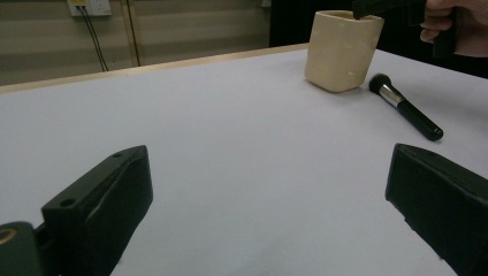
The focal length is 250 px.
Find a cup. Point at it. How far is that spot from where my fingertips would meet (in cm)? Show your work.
Where the fingertips would meet: at (265, 154), depth: about 11.4 cm
Cup: at (344, 37), depth: about 34.4 cm
Forward = object depth - fingertip depth = 34.4 - 11.4 = 23.0 cm
Right of the fingertips: about 12.9 cm
Down from the fingertips: about -14.7 cm
Distance = sqrt(forward^2 + right^2 + down^2) = sqrt(23.0^2 + 12.9^2 + (-14.7)^2) = 30.2 cm
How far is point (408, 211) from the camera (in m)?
0.084
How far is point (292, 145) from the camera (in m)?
0.276
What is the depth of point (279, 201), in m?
0.208
